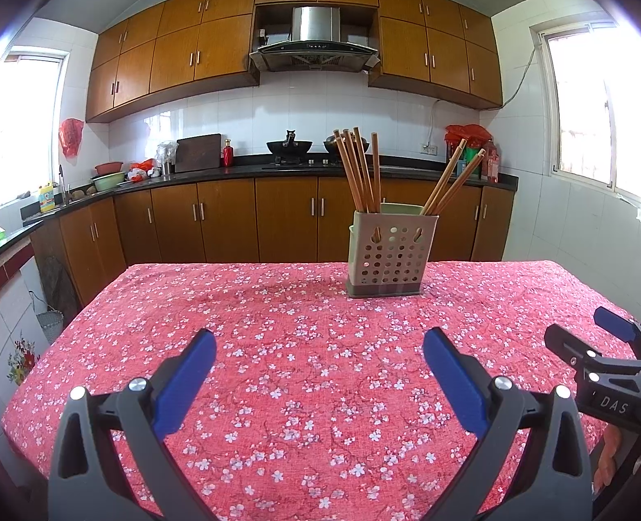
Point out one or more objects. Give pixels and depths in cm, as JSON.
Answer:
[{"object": "beige perforated utensil holder", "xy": [391, 257], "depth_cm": 35.7}, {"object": "red floral cloth", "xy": [314, 363], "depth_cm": 25.4}, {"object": "dark counter", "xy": [282, 169], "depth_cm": 135.9}]

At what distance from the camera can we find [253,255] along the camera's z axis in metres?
1.501

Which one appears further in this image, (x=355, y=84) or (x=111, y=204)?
(x=355, y=84)

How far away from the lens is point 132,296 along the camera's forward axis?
34.6 cm

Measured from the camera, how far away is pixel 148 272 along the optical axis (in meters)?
0.428

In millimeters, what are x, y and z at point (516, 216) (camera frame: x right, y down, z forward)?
(1451, -329, 1420)

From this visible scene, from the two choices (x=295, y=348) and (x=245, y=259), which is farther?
(x=245, y=259)

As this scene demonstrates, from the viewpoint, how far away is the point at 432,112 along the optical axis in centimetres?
166.2

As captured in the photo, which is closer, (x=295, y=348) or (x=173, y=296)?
(x=295, y=348)

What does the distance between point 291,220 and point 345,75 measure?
1238 millimetres

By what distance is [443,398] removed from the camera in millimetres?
200

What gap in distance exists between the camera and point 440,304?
35.8 centimetres

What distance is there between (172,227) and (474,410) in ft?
5.496

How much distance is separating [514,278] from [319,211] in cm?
112.1

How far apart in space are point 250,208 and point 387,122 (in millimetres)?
1238

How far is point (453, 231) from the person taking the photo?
150.8cm

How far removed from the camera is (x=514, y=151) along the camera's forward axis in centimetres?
133.0

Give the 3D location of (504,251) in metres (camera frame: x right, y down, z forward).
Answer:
(1.440, -0.073, 1.589)
